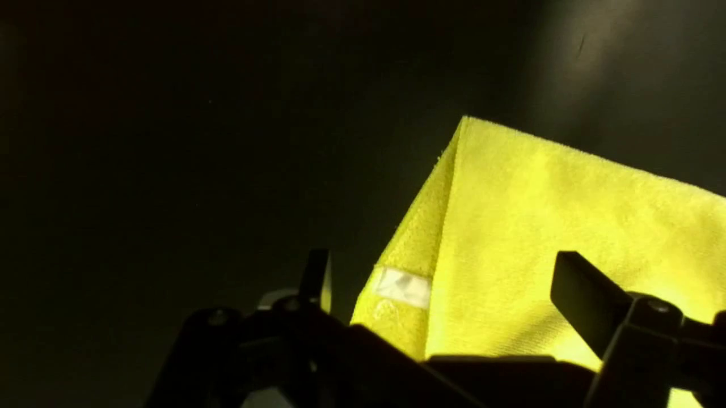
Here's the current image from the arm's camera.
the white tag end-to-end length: 35 millimetres
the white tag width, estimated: 20 millimetres
